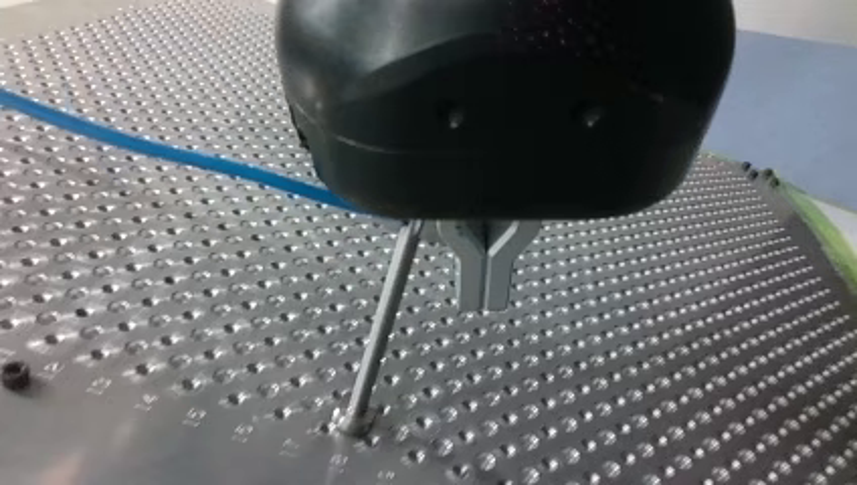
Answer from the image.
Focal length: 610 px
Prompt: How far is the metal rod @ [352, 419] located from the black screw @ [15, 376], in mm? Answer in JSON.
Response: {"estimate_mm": 129}

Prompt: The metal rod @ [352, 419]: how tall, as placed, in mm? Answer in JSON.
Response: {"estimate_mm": 99}

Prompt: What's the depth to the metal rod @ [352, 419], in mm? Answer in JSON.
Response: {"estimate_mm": 262}

